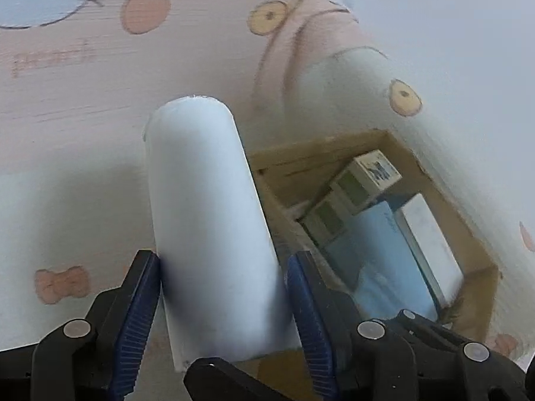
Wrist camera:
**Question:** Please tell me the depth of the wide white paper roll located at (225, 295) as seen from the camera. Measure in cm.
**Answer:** Approximately 10.5 cm.

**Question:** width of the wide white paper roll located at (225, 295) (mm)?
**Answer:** Around 39 mm across.

